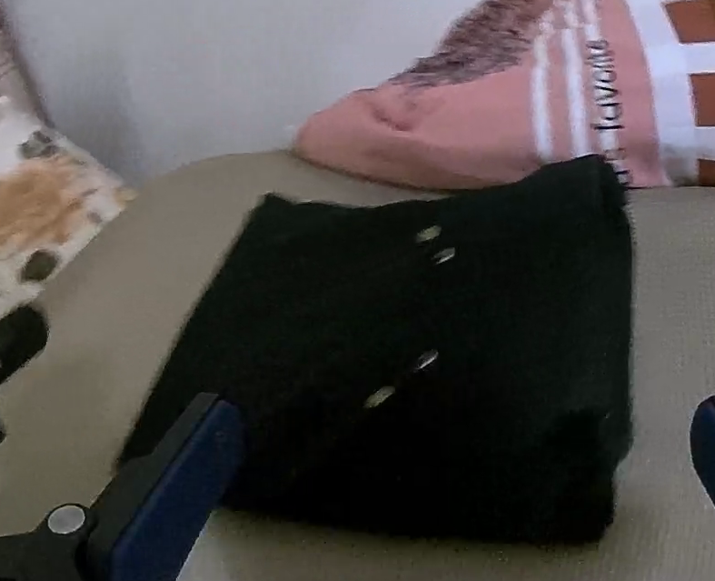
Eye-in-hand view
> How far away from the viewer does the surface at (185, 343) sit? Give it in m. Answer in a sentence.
The estimated depth of the surface at (185, 343) from the camera is 0.319 m.
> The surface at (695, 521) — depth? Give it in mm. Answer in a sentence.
The distance from the camera to the surface at (695, 521) is 166 mm.
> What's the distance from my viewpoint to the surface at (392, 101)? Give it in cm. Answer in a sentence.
Measured from the camera, the surface at (392, 101) is 41.3 cm away.
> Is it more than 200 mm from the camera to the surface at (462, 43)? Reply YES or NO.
YES.
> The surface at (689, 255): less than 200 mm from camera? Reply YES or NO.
NO.
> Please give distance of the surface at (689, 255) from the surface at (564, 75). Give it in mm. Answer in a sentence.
The surface at (689, 255) and the surface at (564, 75) sit about 137 mm from each other.
